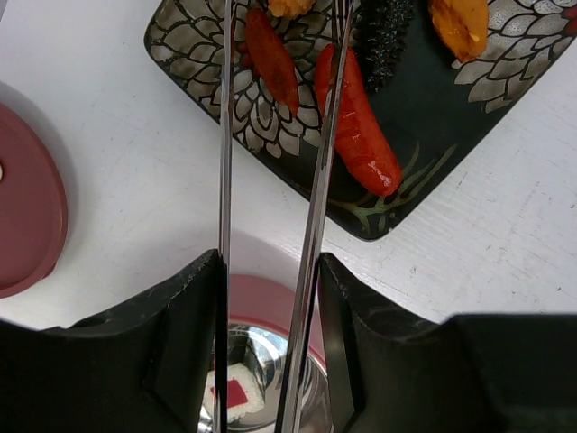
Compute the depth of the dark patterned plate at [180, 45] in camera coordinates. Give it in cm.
~21 centimeters
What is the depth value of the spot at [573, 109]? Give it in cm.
~24 centimeters
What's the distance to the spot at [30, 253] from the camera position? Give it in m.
~0.24 meters
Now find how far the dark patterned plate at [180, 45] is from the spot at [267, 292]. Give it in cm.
~16 centimeters
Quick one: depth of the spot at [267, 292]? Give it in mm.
~238 millimeters
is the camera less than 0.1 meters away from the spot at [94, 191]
no
